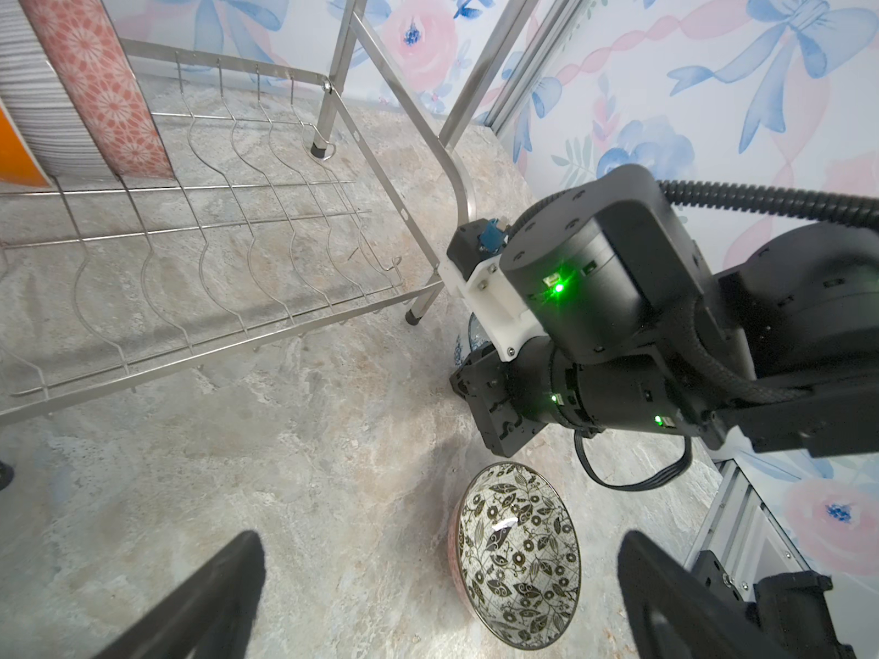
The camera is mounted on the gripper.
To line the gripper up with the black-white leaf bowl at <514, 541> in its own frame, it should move 0.064 metres to the right and 0.212 metres down.
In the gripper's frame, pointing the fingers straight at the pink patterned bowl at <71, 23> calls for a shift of 0.191 metres to the left and 0.138 metres up.
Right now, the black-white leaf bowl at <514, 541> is 0.271 metres from the gripper tips.
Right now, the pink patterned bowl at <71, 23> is 0.296 metres from the gripper tips.
